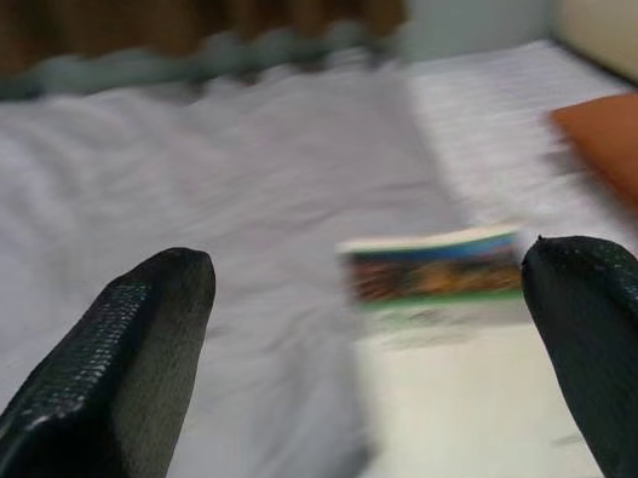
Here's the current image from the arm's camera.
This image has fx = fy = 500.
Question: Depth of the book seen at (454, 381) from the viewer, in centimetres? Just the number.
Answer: 43.1

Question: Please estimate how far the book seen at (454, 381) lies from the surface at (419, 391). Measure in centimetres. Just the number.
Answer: 3.3

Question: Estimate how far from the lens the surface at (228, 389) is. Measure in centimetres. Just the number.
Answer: 41.9

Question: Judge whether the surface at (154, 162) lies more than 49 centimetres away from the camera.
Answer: Yes

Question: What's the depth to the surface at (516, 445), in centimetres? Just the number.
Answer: 38.9

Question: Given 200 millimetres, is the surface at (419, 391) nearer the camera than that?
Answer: No

